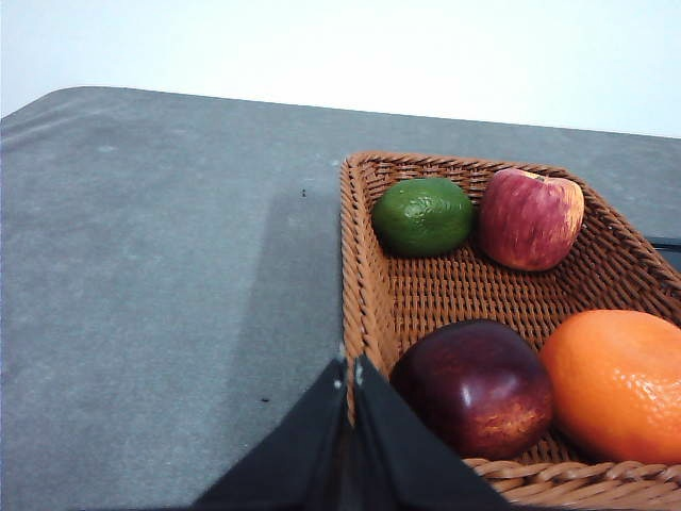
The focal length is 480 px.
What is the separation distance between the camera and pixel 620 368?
0.208 metres

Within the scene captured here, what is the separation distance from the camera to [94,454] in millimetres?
222

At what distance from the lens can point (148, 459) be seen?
0.223 meters

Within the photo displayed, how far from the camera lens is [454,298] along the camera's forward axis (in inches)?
13.03

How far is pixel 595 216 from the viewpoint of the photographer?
1.162 feet

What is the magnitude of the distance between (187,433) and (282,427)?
0.170m

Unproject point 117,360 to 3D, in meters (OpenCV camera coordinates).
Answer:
(-0.131, 0.058, 0.269)

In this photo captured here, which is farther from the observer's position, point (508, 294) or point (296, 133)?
point (296, 133)

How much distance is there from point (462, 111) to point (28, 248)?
0.576 meters

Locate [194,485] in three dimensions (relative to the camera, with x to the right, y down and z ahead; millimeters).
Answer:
(-71, 102, 214)

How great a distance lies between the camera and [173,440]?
9.14 inches

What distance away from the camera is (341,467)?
0.103m

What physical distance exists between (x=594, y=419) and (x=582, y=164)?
0.482m

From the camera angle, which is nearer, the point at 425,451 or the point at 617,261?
the point at 425,451

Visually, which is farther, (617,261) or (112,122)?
(112,122)

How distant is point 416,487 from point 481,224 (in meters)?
0.303

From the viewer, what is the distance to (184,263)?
0.352 metres

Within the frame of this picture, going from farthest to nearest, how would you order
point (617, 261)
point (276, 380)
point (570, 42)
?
point (570, 42) > point (617, 261) > point (276, 380)

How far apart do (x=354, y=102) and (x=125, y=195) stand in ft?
1.249

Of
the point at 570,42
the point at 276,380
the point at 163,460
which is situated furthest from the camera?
the point at 570,42

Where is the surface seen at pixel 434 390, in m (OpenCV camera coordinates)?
(0.033, 0.055, 0.197)

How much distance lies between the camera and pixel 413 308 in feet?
1.041

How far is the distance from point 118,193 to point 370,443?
0.411 meters
